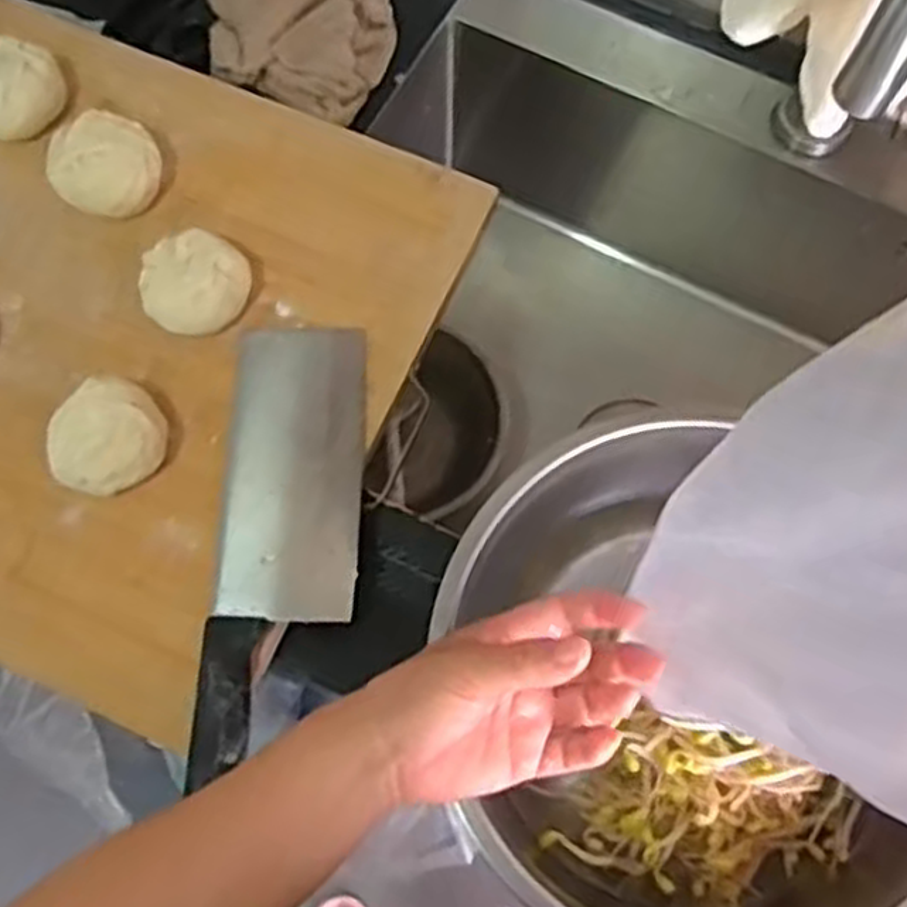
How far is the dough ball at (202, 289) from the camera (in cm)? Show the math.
Endpoints: (137, 282), (253, 282)
True size ≈ 7.1 cm
Size in pixels = 253 − 137 = 116 px
Focal length ≈ 990 px
Depth = focal length × true size / size in pixels = 990 × 7.1 / 116 = 60.6 cm
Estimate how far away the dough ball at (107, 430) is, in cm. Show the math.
Endpoints: (44, 437), (171, 437)
True size ≈ 7.2 cm
Size in pixels = 171 − 44 = 127 px
Depth = focal length × true size / size in pixels = 990 × 7.2 / 127 = 56.1 cm
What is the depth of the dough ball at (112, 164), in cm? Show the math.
Endpoints: (45, 164), (165, 164)
True size ≈ 7.6 cm
Size in pixels = 165 − 45 = 120 px
Depth = focal length × true size / size in pixels = 990 × 7.6 / 120 = 62.7 cm
